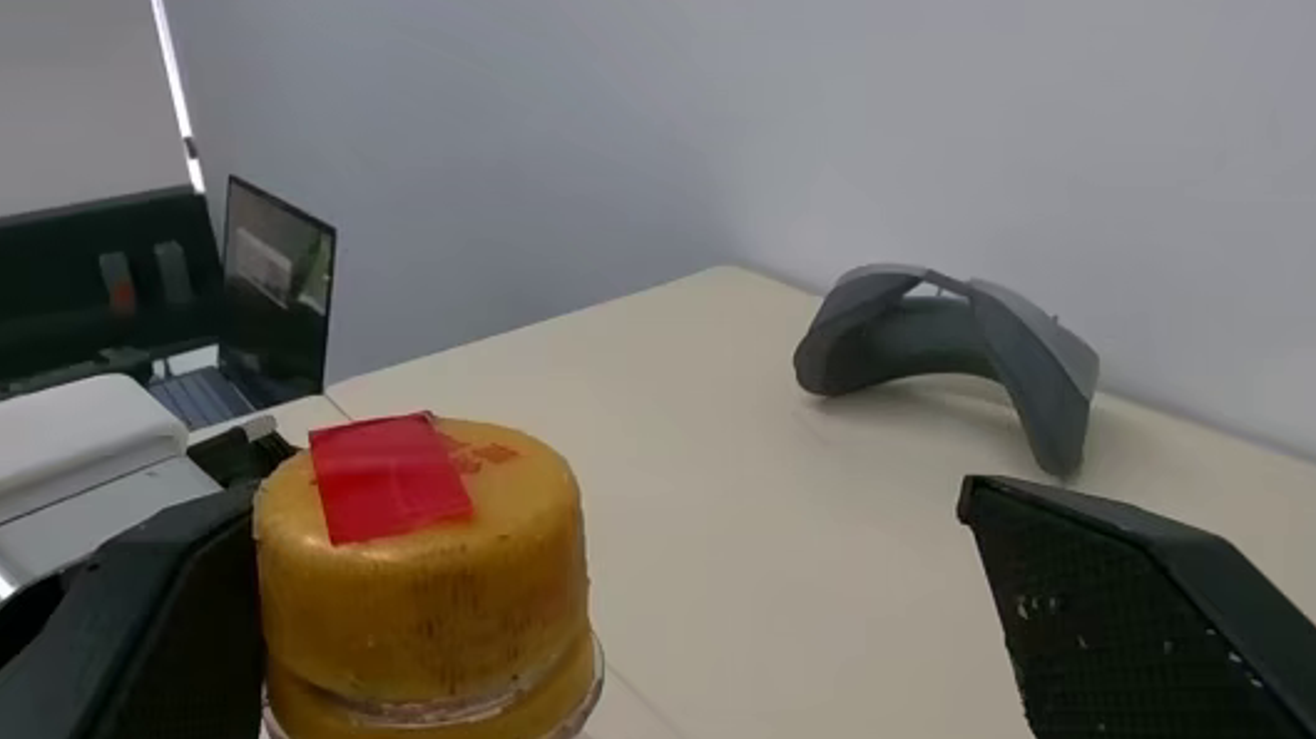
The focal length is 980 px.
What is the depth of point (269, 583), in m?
0.08
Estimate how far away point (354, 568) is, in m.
0.08
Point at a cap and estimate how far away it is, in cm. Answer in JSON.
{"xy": [434, 650], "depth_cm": 7.8}
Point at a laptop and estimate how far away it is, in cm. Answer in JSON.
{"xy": [279, 255], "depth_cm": 92.1}
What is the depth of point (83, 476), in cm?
12.6
